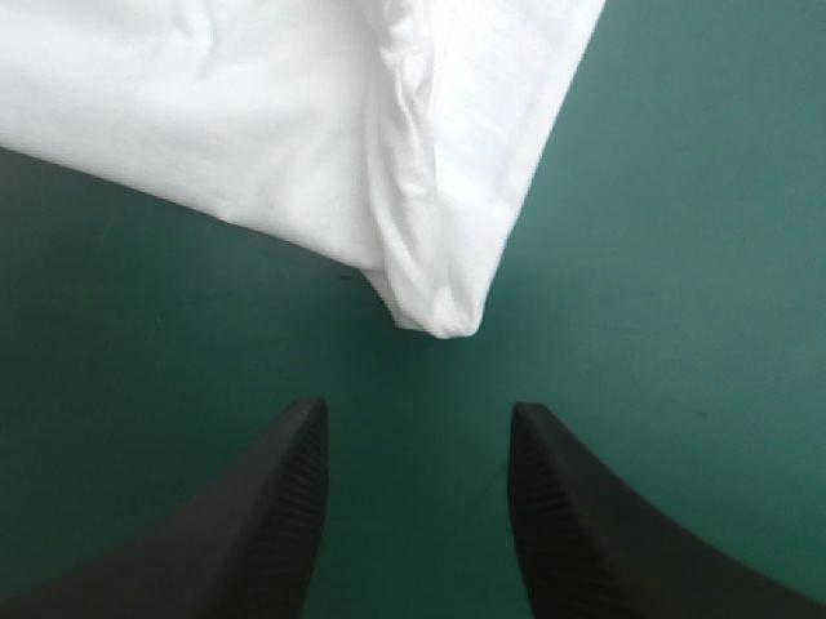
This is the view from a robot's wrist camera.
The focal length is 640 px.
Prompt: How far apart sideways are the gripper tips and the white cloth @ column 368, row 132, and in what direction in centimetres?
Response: Left by 1.4 centimetres

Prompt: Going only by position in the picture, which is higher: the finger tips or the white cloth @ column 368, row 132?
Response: The white cloth @ column 368, row 132

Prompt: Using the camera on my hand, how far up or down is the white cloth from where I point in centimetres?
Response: Up by 4.8 centimetres

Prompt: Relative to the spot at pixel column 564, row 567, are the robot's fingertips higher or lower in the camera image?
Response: Higher

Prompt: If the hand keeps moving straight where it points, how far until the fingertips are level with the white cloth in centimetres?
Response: 8.5 centimetres

